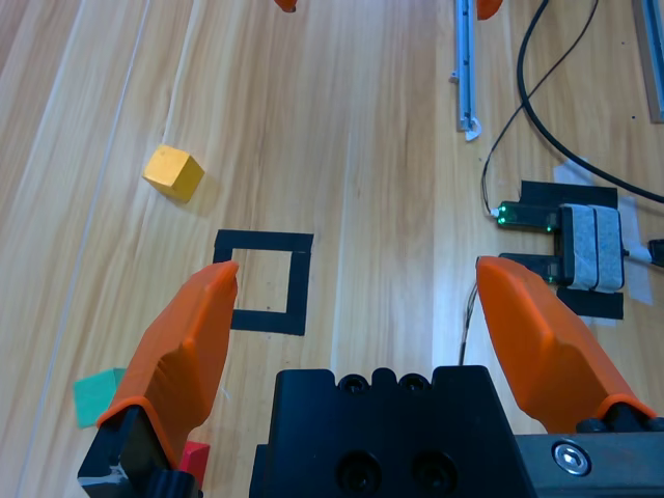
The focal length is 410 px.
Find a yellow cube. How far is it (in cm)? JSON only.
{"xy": [173, 171], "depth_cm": 41.2}
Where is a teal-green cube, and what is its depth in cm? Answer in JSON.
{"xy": [93, 391], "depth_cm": 35.5}
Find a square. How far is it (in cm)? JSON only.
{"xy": [288, 322], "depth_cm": 39.3}
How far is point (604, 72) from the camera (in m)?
0.427
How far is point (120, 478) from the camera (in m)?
0.070
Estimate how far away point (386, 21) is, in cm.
48.2
